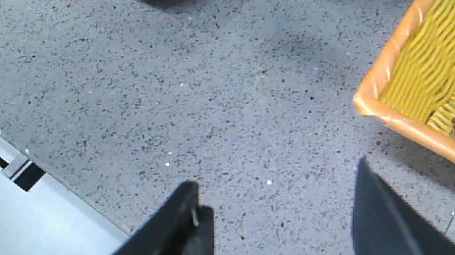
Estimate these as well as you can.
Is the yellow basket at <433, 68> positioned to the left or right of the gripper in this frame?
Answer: right
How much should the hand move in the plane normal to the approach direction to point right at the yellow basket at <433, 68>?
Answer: 4.1 inches to the right; 1.3 inches down
